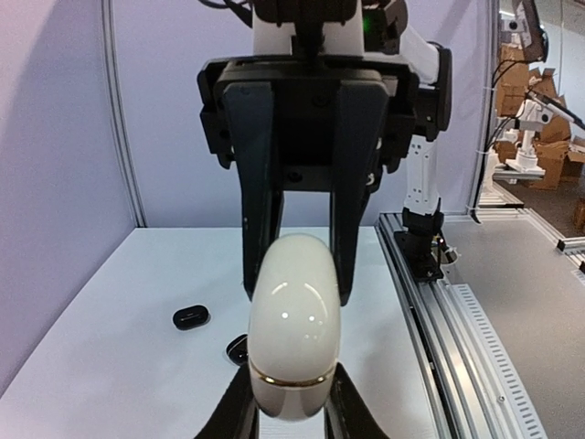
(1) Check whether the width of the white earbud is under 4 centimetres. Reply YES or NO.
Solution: YES
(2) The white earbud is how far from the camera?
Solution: 6.7 centimetres
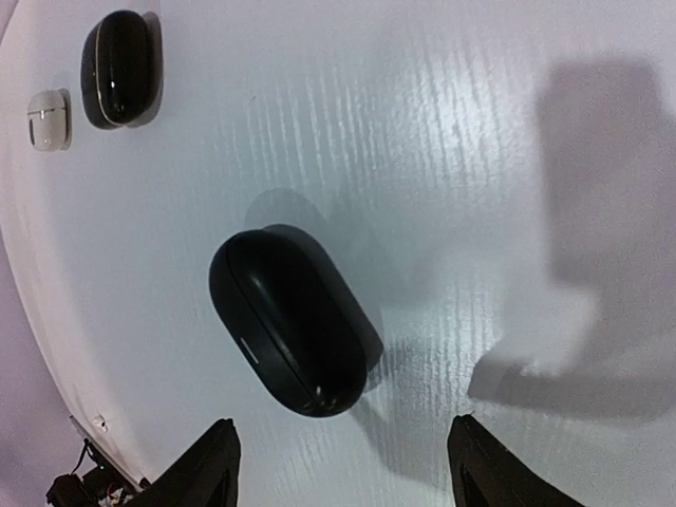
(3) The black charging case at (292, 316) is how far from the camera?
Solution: 10.0 centimetres
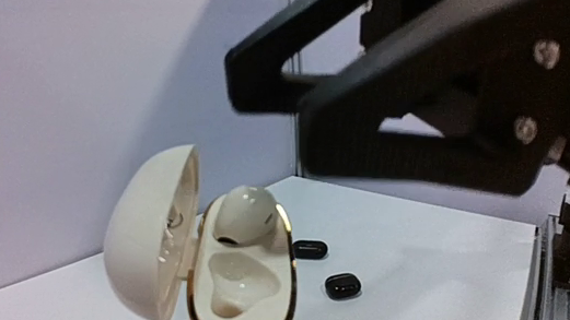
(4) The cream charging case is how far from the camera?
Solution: 7.3 centimetres
